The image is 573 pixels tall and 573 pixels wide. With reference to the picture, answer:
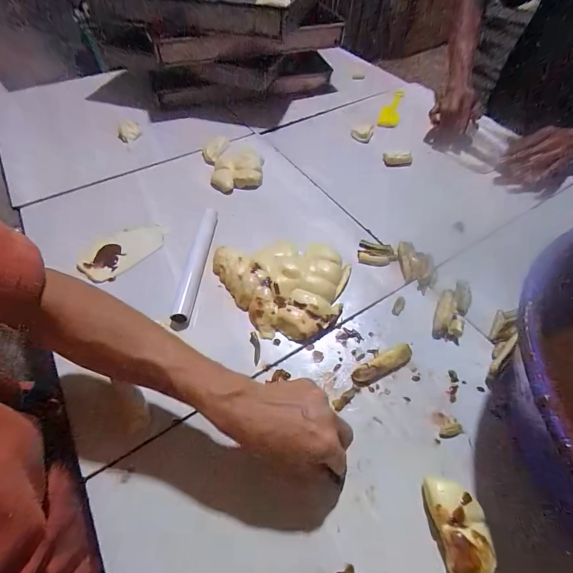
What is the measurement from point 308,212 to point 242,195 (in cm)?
13.3

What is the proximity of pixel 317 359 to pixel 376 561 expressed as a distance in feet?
0.677

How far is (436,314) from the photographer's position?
17.45 inches

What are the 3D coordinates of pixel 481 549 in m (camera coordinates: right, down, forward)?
(0.175, 0.236, 0.282)

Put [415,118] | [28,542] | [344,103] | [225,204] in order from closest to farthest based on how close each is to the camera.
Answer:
1. [28,542]
2. [225,204]
3. [415,118]
4. [344,103]

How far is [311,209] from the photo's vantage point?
0.599 metres

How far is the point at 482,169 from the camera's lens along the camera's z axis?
2.174 feet

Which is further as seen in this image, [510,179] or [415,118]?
[415,118]

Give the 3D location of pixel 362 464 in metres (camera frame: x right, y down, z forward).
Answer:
(0.084, 0.196, 0.348)

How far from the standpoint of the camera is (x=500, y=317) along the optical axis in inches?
17.68

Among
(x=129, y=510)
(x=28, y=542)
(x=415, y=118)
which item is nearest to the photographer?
(x=28, y=542)

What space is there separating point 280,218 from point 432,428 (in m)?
0.414

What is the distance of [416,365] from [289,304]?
185mm

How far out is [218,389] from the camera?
0.285 metres

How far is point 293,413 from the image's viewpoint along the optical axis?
283mm

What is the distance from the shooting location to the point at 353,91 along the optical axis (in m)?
1.037

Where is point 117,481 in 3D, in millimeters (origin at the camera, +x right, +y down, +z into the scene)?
(-180, 208, 336)

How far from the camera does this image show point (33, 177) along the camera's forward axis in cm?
66.3

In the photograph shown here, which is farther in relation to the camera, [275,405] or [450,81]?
[450,81]

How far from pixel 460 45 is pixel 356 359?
0.740 metres

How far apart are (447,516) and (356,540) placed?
0.297ft

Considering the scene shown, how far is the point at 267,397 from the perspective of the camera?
11.46 inches

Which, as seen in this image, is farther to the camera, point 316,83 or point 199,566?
point 316,83
